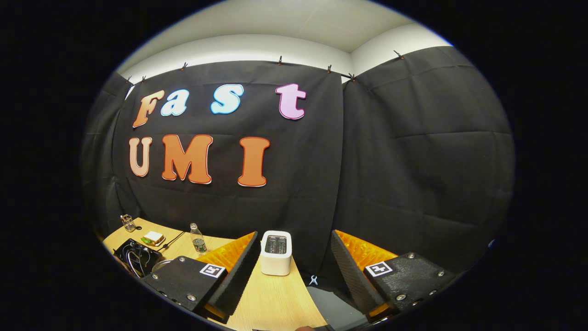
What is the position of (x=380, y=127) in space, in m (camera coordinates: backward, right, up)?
(-0.706, 0.482, 0.264)

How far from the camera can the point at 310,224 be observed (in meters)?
0.885

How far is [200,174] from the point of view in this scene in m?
0.751

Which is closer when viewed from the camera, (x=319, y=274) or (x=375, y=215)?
(x=375, y=215)

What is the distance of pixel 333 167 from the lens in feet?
3.017

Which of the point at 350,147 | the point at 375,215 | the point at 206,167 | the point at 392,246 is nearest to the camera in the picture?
the point at 392,246

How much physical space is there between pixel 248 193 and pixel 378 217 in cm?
73.5

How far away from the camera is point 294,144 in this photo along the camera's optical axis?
2.900 ft

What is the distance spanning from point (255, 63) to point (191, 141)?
2.669ft

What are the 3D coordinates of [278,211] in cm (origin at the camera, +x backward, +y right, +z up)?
(-87.6, -10.2, -30.2)

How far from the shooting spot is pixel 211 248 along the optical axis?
61.4 cm

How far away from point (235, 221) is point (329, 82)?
1319mm

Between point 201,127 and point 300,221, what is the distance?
0.915 metres

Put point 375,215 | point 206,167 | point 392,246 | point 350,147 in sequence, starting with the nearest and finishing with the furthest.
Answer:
point 392,246, point 375,215, point 206,167, point 350,147

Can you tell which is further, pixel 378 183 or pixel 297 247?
pixel 297 247

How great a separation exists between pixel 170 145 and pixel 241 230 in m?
0.781

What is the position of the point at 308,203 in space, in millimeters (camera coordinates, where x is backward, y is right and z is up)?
(-887, 86, -243)

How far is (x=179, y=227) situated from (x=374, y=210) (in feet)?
4.119

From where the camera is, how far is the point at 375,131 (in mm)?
742

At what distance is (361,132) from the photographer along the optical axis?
858 mm

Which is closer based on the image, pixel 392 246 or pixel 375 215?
pixel 392 246

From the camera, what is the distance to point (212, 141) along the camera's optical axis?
0.761 metres

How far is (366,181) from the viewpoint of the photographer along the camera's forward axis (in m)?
0.755
